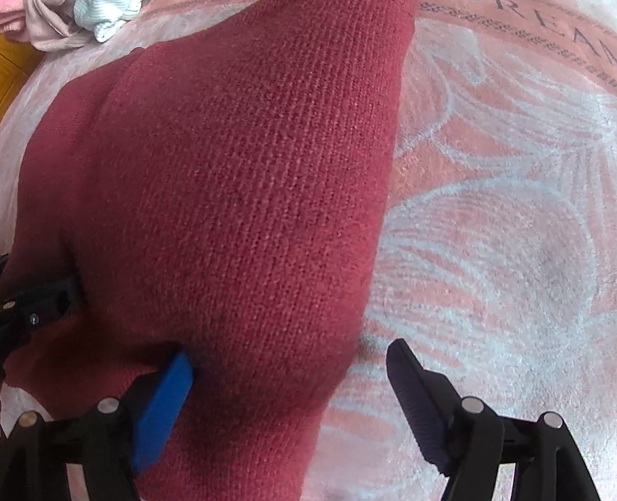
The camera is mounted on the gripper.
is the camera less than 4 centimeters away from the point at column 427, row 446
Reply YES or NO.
NO.
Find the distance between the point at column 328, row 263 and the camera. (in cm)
About 10.0 centimeters.
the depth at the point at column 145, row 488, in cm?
About 10.0 centimeters.
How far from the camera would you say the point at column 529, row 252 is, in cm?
About 12.2 centimeters.
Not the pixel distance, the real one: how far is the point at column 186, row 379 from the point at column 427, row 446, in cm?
About 8.5 centimeters.
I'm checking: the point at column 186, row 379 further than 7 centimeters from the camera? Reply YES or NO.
YES.
